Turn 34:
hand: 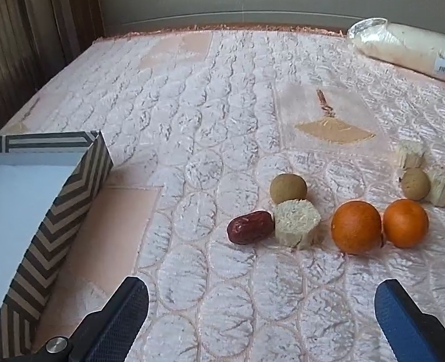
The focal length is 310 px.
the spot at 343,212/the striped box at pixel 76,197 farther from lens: the striped box at pixel 76,197
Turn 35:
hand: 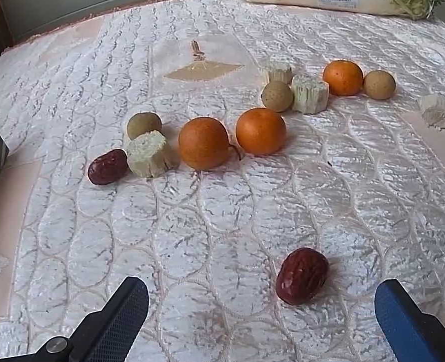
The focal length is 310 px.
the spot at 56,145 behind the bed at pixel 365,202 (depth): 6.8 centimetres
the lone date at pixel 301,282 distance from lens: 12.5 centimetres
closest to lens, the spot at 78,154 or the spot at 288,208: the spot at 288,208
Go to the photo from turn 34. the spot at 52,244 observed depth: 17.5 centimetres
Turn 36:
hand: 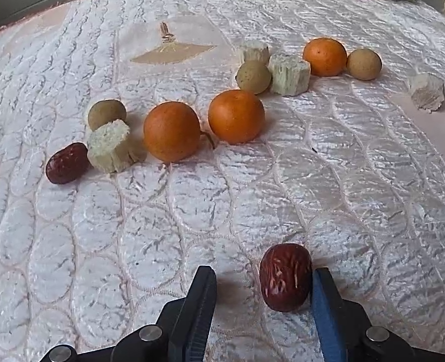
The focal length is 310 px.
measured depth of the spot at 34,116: 21.7 centimetres
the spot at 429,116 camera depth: 18.8 centimetres
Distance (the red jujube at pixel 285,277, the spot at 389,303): 5.2 centimetres
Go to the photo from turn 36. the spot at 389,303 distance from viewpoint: 11.2 centimetres
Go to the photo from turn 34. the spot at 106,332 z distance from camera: 7.8 centimetres
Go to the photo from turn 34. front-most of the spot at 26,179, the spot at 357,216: the spot at 357,216
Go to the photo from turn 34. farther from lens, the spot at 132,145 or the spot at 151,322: the spot at 132,145
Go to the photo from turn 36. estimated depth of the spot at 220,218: 14.6 centimetres
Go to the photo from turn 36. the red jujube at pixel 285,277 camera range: 10.9 centimetres
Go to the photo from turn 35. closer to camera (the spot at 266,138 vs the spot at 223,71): the spot at 266,138
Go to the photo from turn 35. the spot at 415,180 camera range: 17.2 centimetres
